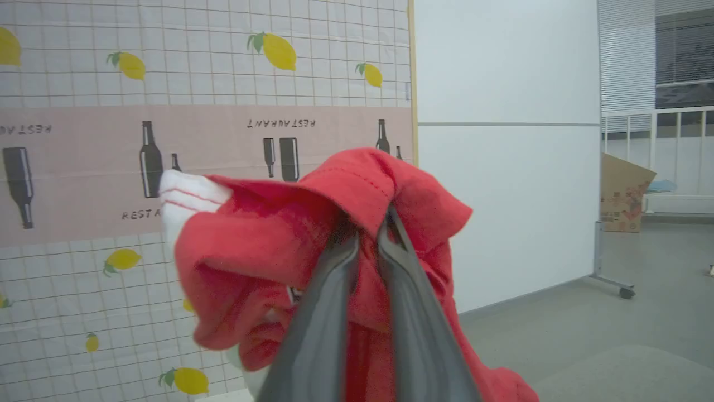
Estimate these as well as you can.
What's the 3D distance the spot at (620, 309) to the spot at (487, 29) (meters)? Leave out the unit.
1.335

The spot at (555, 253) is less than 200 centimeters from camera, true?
Yes

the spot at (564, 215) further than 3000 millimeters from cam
No

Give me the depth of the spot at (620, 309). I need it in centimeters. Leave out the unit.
114.5

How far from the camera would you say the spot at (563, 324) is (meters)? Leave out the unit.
1.132

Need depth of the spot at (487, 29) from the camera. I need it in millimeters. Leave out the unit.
1074

